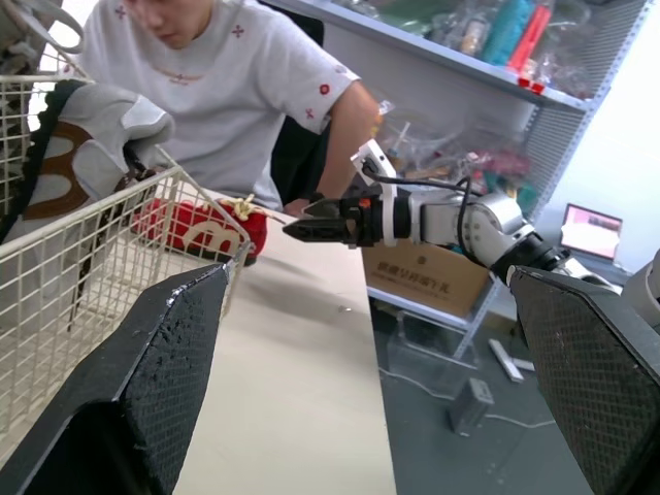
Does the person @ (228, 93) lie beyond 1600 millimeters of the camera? nope
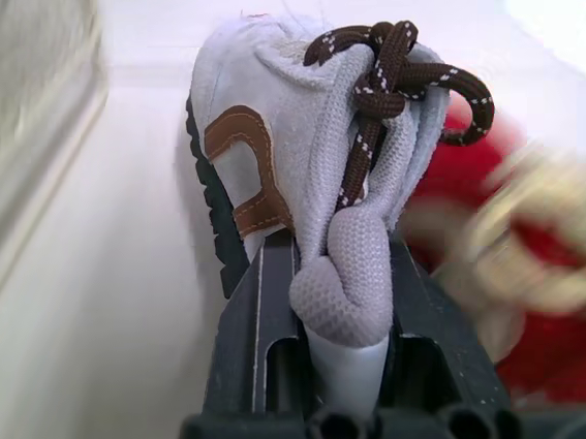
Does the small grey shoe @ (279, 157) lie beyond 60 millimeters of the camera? yep
